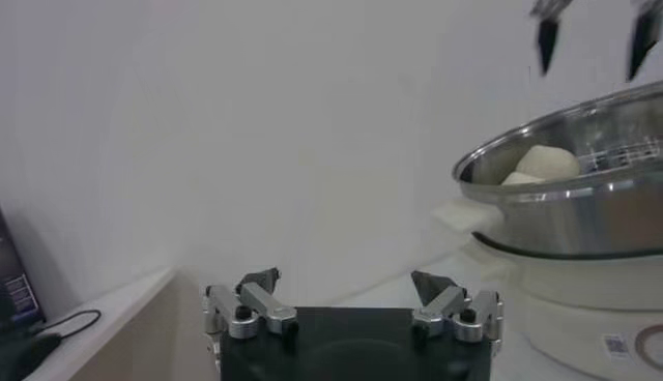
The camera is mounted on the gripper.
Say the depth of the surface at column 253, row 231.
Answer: 66.8 cm.
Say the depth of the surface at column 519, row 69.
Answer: 60.1 cm.
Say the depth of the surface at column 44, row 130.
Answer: 63.4 cm.
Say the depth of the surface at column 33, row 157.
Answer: 64.3 cm.
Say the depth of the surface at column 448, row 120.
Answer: 62.8 cm.
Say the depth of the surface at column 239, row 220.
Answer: 66.4 cm.
